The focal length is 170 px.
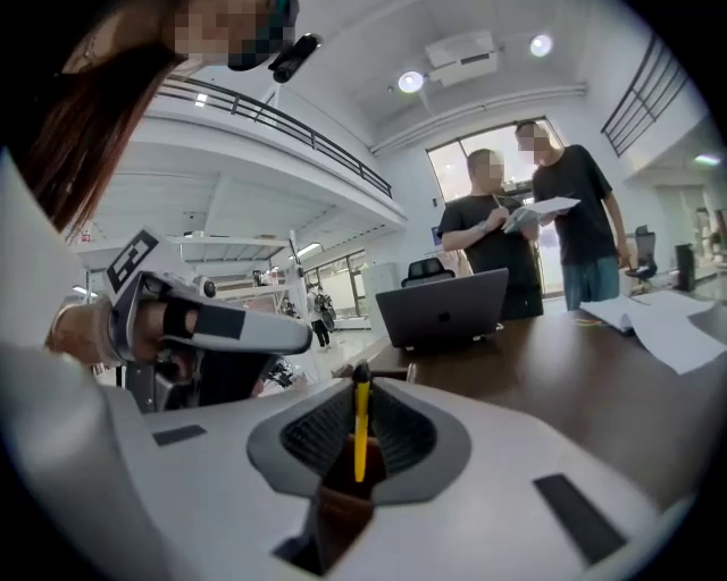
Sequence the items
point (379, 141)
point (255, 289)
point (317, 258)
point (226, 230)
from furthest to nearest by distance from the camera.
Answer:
point (317, 258), point (379, 141), point (226, 230), point (255, 289)

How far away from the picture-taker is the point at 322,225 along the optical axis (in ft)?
10.29

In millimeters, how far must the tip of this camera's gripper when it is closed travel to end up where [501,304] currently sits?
410

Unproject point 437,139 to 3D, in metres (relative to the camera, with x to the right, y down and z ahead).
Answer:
(1.858, -3.847, 3.288)

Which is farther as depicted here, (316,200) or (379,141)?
(379,141)

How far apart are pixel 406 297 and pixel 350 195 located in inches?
94.53

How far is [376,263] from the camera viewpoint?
4.49 meters

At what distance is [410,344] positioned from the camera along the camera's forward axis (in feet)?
1.53

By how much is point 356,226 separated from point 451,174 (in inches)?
106.53

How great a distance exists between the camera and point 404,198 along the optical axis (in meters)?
3.86

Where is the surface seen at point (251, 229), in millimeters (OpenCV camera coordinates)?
(-2115, -1148, 2779)

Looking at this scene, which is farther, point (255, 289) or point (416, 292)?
point (255, 289)

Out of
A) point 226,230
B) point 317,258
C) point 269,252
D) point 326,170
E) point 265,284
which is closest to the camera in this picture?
point 265,284

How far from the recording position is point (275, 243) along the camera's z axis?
1.45m

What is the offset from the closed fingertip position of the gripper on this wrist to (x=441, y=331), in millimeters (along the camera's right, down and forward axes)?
(207, 54, 311)

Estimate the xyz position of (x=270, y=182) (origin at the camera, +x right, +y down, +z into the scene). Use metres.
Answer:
(-1.039, -1.211, 1.579)

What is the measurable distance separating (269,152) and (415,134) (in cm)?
368.4

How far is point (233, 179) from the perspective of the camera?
4.936ft

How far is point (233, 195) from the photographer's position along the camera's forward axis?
1.78m

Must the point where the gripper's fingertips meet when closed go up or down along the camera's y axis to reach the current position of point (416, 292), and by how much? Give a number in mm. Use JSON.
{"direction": "up", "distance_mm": 50}

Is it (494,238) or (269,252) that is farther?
(269,252)

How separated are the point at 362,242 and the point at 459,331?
4.54 meters

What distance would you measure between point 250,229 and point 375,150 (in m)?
3.58

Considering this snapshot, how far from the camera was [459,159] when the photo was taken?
3261 mm

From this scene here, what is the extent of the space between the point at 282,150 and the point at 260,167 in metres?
0.38

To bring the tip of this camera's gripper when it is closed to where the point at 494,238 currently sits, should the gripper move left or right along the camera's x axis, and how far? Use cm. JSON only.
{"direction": "right", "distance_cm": 61.6}

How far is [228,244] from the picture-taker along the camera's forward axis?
1.15 meters
